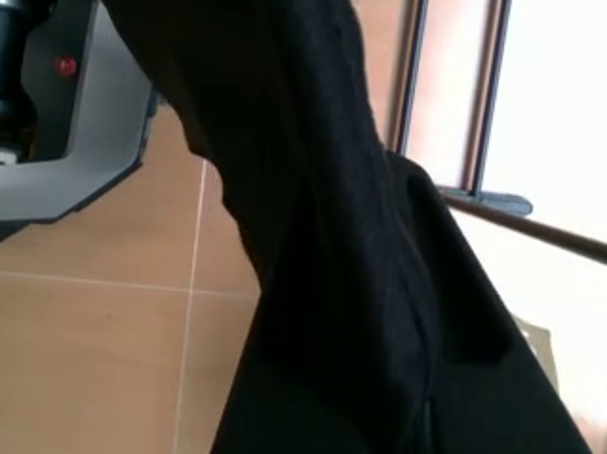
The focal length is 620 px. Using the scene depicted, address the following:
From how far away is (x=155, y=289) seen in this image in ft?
3.896

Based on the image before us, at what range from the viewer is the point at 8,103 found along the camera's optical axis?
889 millimetres

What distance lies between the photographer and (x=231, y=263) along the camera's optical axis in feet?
3.916

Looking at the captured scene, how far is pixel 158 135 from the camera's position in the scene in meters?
1.127

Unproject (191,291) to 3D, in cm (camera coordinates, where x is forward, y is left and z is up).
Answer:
(119.5, 21.0, -12.5)

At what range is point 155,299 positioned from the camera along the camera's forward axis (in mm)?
1192

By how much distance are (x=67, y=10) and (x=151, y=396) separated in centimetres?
73.9

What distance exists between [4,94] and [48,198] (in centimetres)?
16.0

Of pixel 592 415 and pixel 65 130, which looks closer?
pixel 65 130

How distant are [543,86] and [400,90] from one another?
28.8cm

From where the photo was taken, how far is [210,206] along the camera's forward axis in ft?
3.821

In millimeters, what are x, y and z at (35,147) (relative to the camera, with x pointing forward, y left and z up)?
(887, 381, 114)

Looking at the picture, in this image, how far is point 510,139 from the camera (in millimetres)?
1217

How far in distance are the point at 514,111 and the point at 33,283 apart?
3.212 ft

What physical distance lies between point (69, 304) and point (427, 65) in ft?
2.671

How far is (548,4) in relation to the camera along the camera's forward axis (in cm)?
116.5

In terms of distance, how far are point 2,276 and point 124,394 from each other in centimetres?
32.0

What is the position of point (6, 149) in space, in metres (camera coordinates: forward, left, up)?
(0.927, 0.441, 0.116)

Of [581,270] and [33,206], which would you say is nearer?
[33,206]

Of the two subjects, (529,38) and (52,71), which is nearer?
(52,71)

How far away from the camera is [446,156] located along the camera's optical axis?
1193mm
